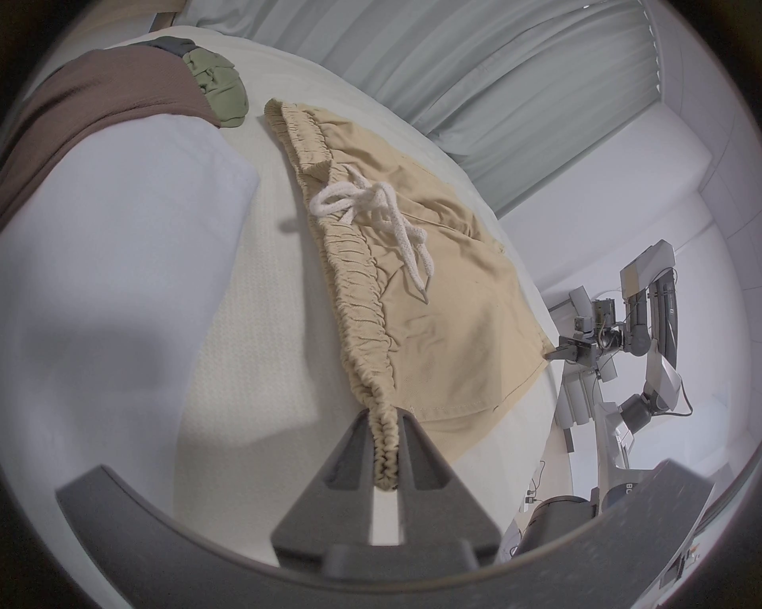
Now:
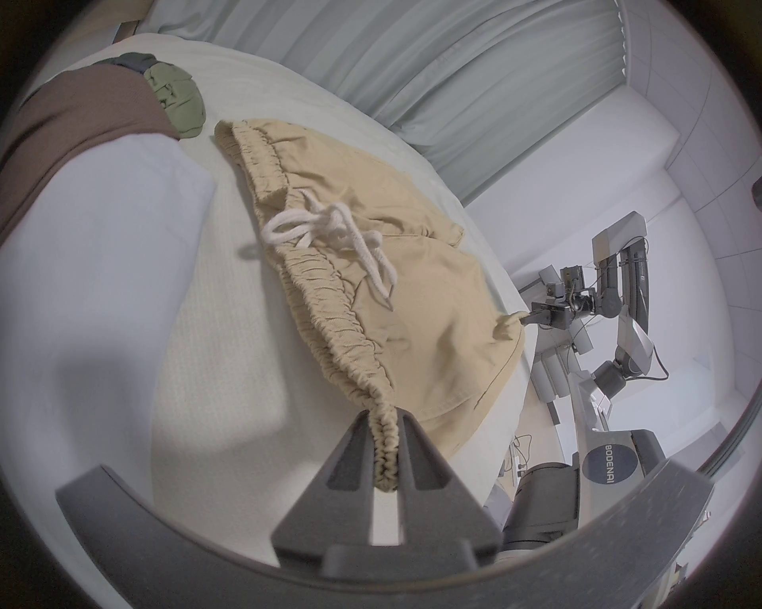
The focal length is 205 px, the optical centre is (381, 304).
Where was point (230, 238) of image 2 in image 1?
[272, 238]
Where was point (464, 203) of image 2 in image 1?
[498, 216]
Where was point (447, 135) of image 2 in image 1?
[484, 146]
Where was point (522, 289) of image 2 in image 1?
[551, 308]
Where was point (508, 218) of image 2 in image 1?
[541, 234]
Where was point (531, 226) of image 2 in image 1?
[564, 243]
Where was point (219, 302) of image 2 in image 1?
[256, 312]
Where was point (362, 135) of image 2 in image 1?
[403, 141]
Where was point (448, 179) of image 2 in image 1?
[482, 191]
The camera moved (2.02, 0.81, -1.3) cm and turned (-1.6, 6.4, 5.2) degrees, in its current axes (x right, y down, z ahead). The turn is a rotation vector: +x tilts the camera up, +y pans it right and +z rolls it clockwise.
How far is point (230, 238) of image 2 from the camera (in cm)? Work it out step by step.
In image 1: (272, 238)
Lens distortion: too large to triangulate
Estimated depth ≈ 11.5 cm
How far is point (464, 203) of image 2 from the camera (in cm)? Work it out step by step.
In image 1: (498, 216)
Lens distortion: too large to triangulate
Estimated depth ≈ 193.7 cm
